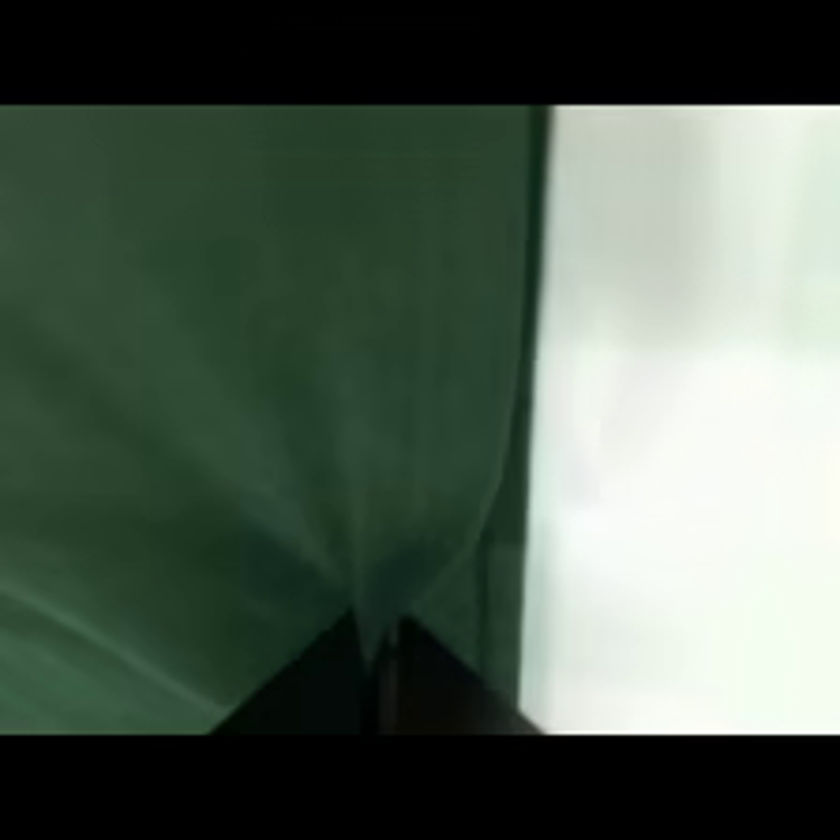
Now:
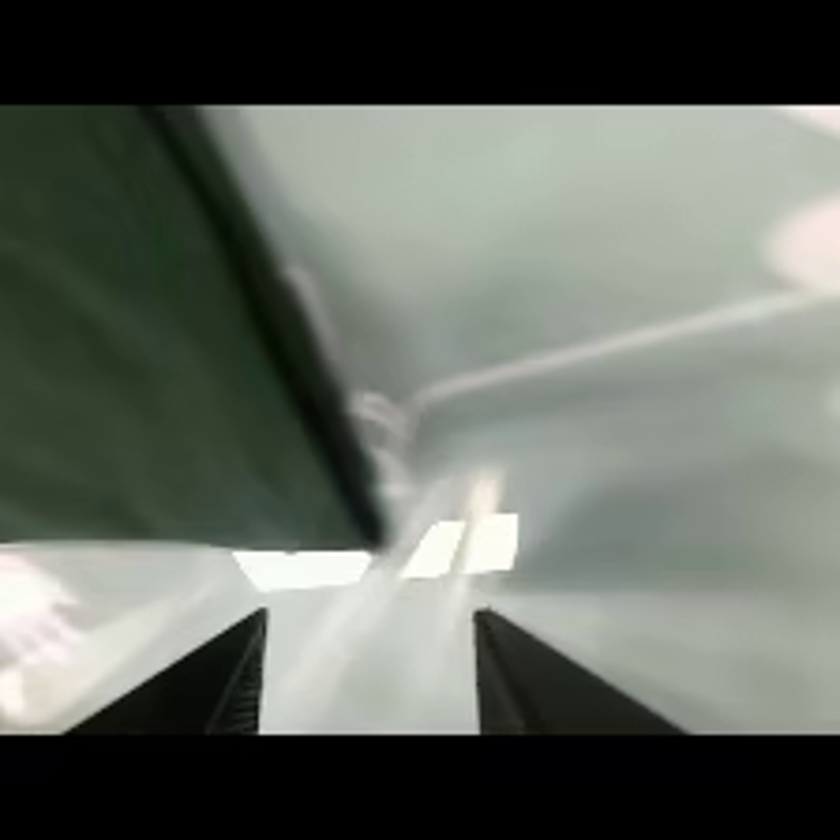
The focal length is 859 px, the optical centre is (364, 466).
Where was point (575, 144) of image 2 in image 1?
out of view
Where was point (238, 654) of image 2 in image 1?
on the gripper
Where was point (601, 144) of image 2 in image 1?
out of view
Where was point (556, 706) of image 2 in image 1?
on the gripper
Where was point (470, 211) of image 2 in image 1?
out of view
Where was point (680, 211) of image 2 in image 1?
out of view
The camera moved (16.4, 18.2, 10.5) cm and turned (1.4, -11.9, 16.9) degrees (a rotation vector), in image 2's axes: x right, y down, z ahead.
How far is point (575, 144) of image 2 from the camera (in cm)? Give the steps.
Match in image 1: out of view, so can't triangulate
Estimated depth: about 12.5 cm
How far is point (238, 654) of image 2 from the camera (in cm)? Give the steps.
Match in image 1: it moves with the camera, so can't triangulate
Estimated depth: about 16.4 cm
